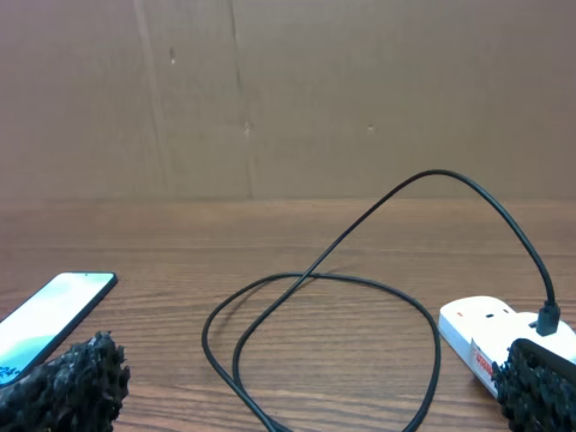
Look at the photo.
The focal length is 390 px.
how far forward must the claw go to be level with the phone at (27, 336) 20.7 centimetres.
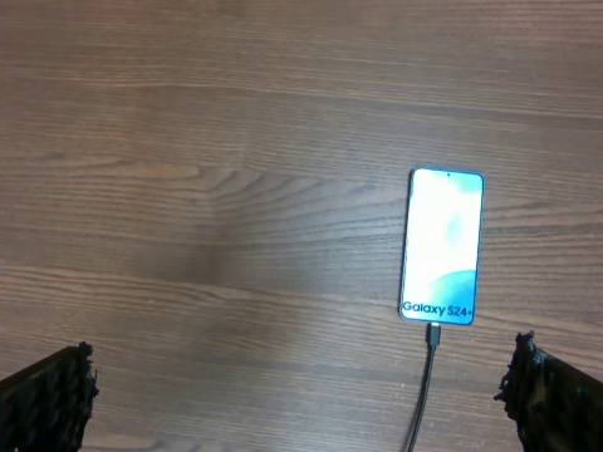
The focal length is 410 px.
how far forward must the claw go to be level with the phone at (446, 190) 32.5 centimetres.
